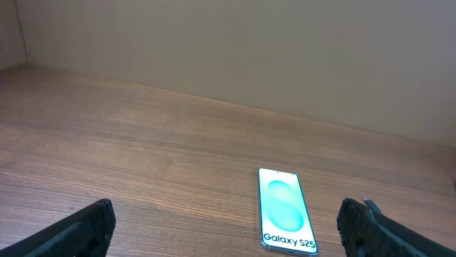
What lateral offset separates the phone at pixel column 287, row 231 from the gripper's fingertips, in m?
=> right 0.075
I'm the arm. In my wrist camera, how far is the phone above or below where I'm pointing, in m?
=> down 0.174
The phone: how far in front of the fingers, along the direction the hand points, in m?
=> 0.135
